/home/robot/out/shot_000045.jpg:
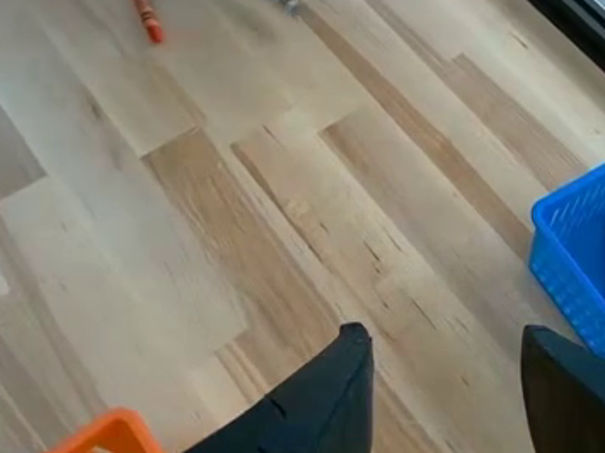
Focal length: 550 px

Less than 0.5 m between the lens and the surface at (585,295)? yes
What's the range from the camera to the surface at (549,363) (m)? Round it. About 0.08 m.
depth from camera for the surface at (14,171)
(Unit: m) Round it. The camera is 0.33 m from the surface at (14,171).
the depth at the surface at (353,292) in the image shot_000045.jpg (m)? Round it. 0.29 m.
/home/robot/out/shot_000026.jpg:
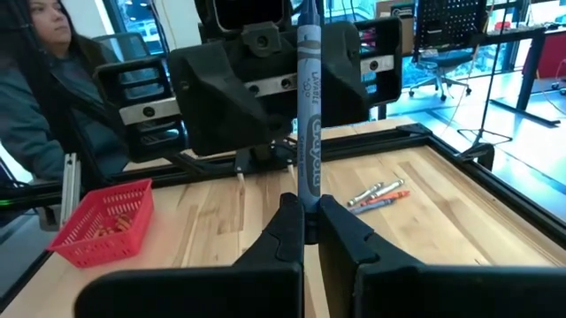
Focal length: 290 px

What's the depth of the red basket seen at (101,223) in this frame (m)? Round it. Close to 0.51 m.
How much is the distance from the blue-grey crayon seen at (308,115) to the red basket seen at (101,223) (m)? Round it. Roughly 0.56 m.
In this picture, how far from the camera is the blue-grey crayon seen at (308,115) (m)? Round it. Around 0.10 m.
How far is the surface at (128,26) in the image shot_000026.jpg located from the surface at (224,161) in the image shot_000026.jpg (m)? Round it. 3.27 m or so.
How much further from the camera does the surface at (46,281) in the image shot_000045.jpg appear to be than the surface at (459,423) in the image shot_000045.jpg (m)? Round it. The gap is 0.04 m.
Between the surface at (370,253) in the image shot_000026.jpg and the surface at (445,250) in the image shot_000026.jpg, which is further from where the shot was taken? The surface at (445,250) in the image shot_000026.jpg is the farther one.
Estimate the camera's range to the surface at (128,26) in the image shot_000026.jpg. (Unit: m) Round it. The surface at (128,26) in the image shot_000026.jpg sits about 3.10 m away.
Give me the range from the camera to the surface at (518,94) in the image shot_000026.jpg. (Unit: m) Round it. Looks like 3.02 m.
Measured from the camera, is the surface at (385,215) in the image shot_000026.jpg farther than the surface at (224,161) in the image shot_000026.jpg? no
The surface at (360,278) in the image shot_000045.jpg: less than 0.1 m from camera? no
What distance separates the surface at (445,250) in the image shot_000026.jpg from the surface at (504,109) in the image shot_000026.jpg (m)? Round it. roughly 3.23 m
